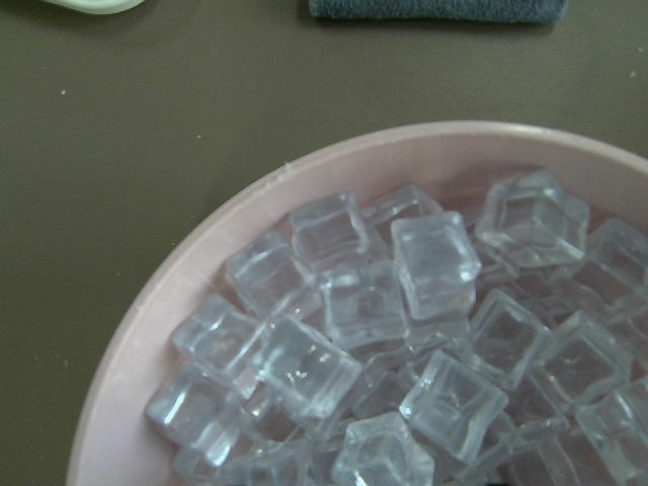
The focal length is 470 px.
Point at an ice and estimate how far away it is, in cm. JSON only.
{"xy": [532, 222], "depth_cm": 13.2}
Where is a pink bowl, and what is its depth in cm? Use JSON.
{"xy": [456, 159], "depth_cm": 13.5}
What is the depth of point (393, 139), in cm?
12.2
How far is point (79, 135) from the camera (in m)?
0.235
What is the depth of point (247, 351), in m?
0.144
